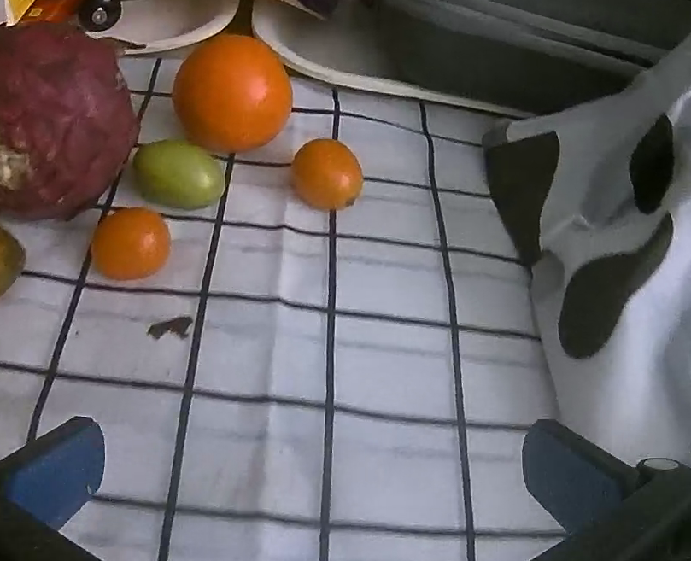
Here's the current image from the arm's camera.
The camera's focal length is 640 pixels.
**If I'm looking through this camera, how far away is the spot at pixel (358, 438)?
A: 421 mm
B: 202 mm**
B

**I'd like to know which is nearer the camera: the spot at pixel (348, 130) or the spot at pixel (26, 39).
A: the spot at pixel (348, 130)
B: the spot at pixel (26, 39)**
B

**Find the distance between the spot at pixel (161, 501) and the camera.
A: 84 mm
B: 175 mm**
B

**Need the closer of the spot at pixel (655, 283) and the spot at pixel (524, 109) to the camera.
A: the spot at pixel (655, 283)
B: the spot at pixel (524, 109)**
A

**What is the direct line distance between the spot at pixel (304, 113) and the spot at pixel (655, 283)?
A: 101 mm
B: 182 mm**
B

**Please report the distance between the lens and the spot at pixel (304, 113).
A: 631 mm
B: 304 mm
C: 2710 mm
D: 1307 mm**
B

